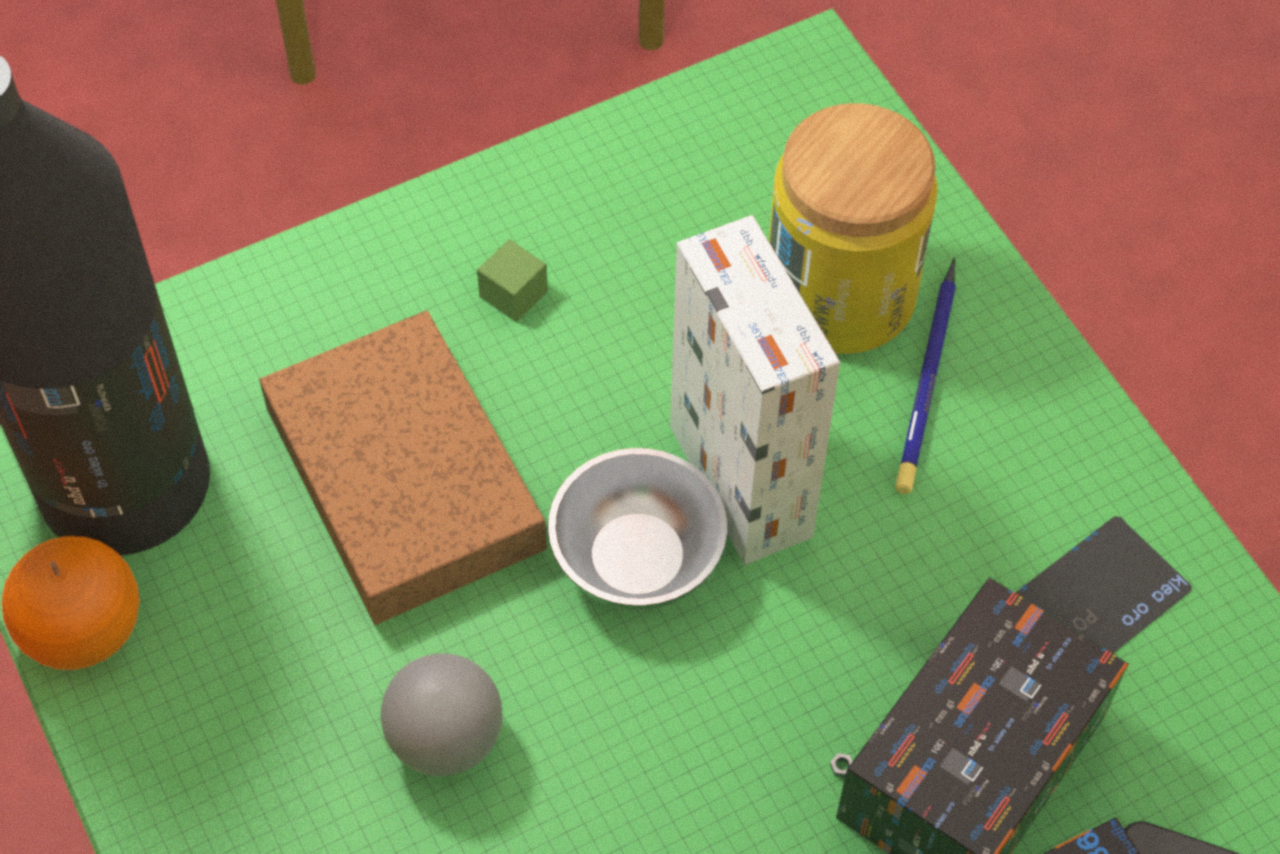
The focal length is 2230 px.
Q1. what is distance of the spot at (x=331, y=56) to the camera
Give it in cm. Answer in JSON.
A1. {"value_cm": 242.0}

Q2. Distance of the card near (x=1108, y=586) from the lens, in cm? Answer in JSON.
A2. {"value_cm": 110.3}

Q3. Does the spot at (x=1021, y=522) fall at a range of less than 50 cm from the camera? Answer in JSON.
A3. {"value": false}

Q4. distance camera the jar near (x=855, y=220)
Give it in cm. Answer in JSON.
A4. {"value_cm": 107.6}

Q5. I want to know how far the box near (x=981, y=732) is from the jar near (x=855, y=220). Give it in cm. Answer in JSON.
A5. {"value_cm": 25.4}

